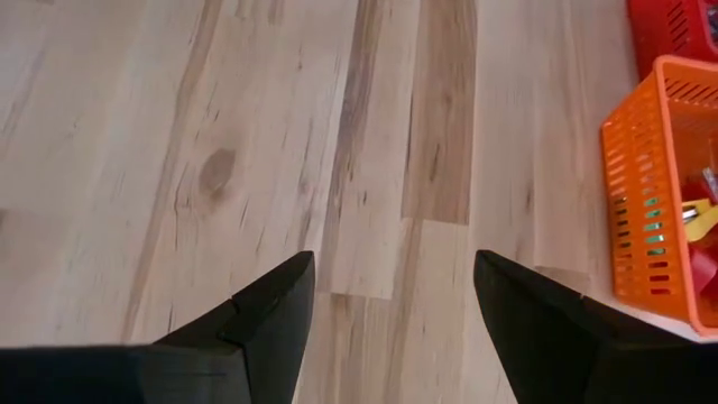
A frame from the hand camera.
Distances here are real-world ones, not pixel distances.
The Euclidean distance from the spot at 119,262 to the spot at 449,104 measures 217 millimetres.
The Euclidean distance from the spot at 423,202 to the spot at 563,40 measures 176 millimetres.
The Euclidean distance from the spot at 252,238 to the spot at 127,201 measures 71 millimetres.
The offset in depth of the spot at 563,40 relative to the spot at 423,202 is 50 millimetres.
The camera is separated from the spot at 119,262 by 189 millimetres.
The spot at 622,257 appears at a camera distance of 225 millimetres.
The estimated depth of the spot at 252,238 from the camera is 203 millimetres.
